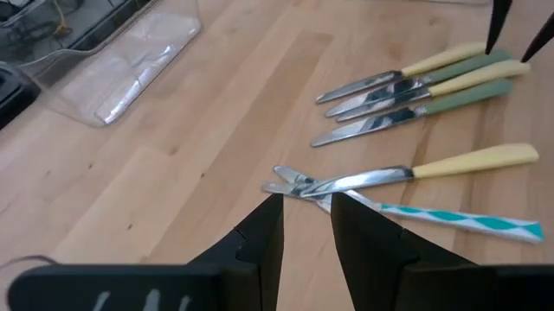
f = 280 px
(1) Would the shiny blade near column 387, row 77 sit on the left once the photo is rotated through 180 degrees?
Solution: Yes.
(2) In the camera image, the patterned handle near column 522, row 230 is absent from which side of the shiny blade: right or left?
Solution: Left.
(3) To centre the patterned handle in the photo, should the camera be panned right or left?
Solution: Right.
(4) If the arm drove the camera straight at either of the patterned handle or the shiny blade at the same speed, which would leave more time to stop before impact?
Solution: The shiny blade.
